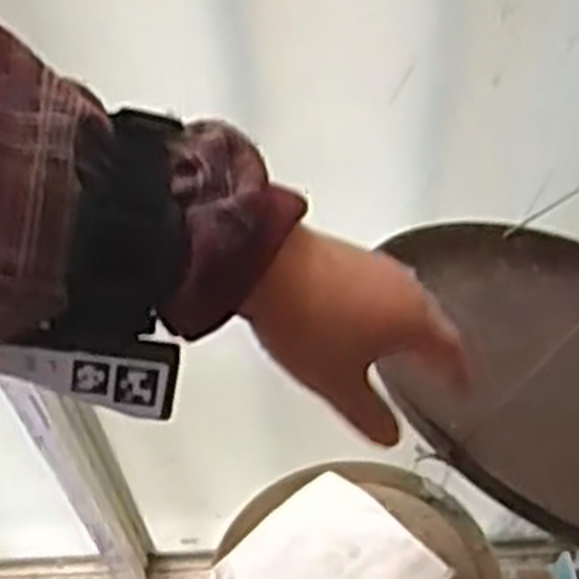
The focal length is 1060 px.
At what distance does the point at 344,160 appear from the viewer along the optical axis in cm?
64.5

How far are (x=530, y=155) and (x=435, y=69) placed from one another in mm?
97

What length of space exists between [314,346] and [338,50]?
0.227 metres

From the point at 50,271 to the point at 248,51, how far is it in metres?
0.271

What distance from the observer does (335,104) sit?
61.0 centimetres

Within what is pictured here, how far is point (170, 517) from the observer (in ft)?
4.004

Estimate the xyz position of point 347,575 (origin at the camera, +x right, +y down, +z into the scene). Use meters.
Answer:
(0.046, 0.228, 0.822)

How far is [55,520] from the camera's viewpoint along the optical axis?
1.272 m

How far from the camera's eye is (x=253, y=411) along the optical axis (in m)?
1.105

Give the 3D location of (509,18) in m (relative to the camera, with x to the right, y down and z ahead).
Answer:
(0.116, -0.141, 0.569)

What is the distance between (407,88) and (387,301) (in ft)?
0.700

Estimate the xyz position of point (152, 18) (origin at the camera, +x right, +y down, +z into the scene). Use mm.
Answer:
(-68, -135, 563)

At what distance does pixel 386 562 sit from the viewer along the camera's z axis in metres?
0.823

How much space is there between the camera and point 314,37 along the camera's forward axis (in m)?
0.575

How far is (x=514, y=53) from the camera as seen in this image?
0.592 m

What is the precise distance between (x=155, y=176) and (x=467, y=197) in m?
0.353

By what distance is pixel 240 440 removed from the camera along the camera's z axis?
112.4 centimetres
